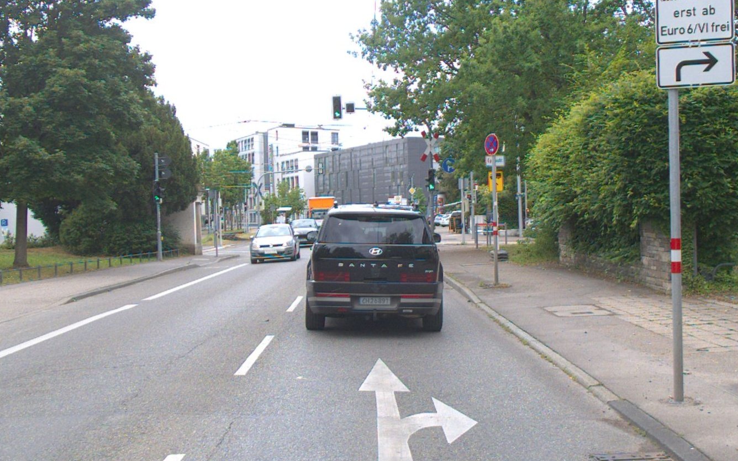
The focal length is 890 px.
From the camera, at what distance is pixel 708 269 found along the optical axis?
15.5m

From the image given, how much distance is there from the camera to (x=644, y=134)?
15.3 metres

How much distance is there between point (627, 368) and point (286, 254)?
88.1 ft

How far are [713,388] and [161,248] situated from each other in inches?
1438

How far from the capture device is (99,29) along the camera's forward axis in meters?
29.4

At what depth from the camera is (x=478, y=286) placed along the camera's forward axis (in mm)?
18267

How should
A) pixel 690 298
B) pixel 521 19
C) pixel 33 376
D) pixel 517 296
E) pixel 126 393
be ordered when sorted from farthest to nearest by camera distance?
1. pixel 521 19
2. pixel 517 296
3. pixel 690 298
4. pixel 33 376
5. pixel 126 393

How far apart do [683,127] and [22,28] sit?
25695mm

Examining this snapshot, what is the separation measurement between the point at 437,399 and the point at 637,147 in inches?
360

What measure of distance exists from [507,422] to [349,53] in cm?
2587

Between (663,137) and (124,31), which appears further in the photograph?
(124,31)

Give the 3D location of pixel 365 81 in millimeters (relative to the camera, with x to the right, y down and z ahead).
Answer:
(-117, -5389, 33788)

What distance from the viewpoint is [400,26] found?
31.2m

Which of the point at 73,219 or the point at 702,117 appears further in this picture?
the point at 73,219

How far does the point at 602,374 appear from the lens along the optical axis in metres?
8.57

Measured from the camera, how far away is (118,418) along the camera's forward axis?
6885mm

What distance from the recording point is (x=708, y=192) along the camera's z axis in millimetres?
15108

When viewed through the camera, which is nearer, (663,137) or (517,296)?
(663,137)

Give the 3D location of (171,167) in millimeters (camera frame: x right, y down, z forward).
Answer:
(-8942, -2730, 40467)

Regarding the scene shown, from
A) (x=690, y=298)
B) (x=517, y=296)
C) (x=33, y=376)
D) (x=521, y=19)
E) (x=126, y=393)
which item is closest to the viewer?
(x=126, y=393)

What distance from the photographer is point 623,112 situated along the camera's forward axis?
1570 centimetres

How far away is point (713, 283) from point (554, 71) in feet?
42.8

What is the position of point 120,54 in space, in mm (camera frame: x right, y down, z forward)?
(-7795, -5256, 28015)
